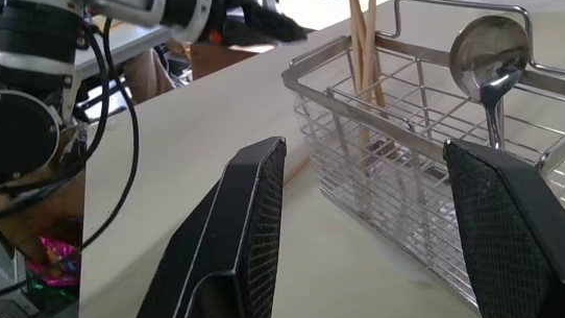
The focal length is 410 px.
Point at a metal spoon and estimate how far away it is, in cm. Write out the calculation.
Location: (489, 62)
Endpoints: (449, 68), (512, 86)
Apparent size = √((512 − 449)² + (86 − 68)²) = 66 px
Real size ≈ 3.9 cm
Depth = focal length × real size / apparent size = 410 × 3.9 / 66 = 24.2 cm
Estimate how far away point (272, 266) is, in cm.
7.7
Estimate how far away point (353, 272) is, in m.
0.319
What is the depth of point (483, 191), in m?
0.078
